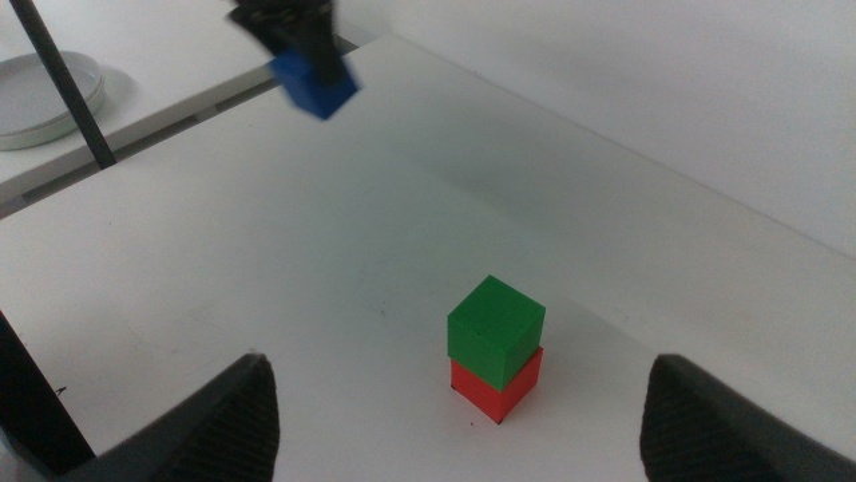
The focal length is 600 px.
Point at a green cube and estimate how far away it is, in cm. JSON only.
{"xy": [498, 319], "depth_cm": 41.4}
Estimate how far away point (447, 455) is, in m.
0.455
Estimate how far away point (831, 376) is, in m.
0.494
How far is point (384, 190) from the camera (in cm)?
65.2
